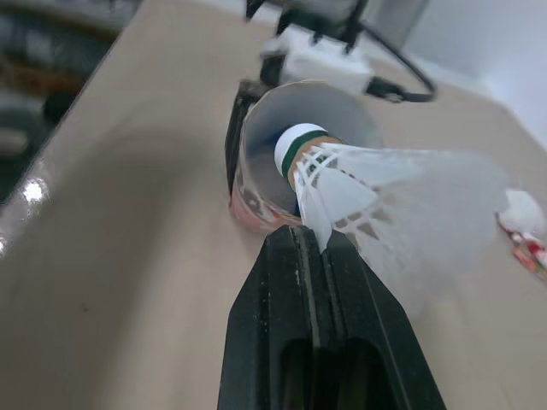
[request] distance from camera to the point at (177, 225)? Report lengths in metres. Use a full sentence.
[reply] The point at (177, 225) is at a depth of 0.263 metres.
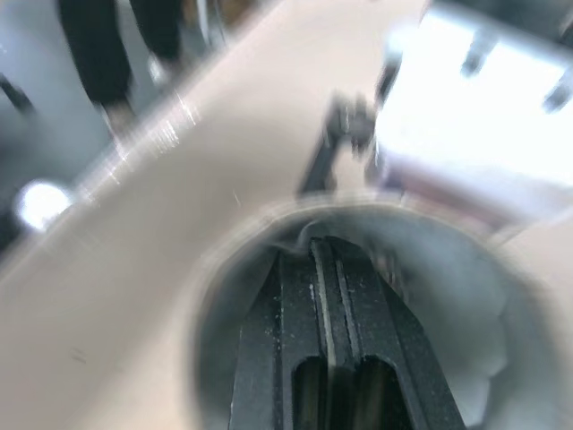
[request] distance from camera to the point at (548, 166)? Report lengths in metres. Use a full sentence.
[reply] The point at (548, 166) is at a depth of 0.068 metres.
